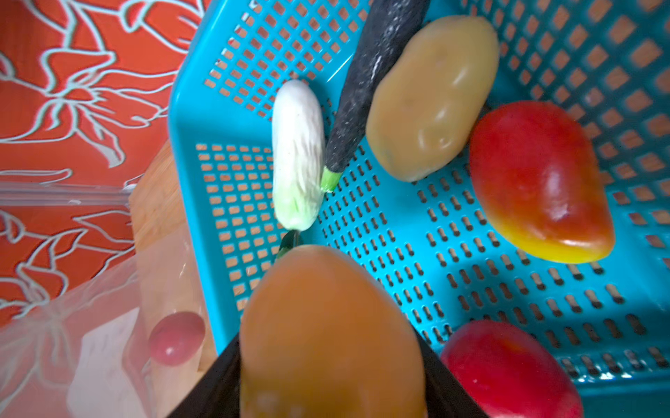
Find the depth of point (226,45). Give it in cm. 18.8 centimetres
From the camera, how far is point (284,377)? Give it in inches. 2.4 inches
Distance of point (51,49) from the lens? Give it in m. 0.310 metres
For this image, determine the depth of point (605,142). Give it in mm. 107 millimetres
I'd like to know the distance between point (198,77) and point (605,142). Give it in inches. 10.5 inches
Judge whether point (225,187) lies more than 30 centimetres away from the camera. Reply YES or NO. NO
